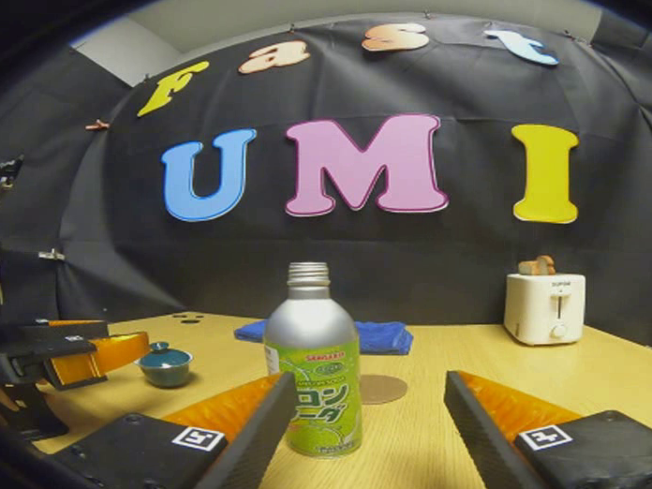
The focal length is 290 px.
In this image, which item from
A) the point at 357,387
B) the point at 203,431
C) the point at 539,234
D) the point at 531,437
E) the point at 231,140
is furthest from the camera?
the point at 231,140

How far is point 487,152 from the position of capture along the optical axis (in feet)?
1.74

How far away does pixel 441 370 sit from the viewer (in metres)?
0.34

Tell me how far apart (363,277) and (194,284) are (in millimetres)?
482

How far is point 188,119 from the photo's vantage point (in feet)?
2.17

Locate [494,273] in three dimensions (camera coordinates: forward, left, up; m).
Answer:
(0.553, -0.373, -0.063)

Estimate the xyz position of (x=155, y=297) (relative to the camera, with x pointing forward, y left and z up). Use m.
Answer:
(0.717, 0.522, -0.152)

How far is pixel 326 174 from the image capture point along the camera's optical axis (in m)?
0.62

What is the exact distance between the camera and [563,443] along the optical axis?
0.04m

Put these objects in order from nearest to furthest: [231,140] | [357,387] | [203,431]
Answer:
[203,431]
[357,387]
[231,140]

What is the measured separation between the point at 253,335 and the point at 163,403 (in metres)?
0.28

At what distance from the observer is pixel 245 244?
0.69m

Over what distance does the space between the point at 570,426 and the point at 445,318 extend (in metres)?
0.59

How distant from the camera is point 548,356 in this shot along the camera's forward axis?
0.31m

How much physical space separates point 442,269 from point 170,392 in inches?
22.75

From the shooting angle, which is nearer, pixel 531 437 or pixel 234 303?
pixel 531 437

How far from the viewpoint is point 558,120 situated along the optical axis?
17.76 inches

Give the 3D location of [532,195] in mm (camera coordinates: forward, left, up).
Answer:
(507, -455, 149)

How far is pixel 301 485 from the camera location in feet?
0.41

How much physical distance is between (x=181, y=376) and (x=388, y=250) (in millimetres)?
489

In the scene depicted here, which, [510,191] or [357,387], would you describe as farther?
[510,191]

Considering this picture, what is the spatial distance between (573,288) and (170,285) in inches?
38.64
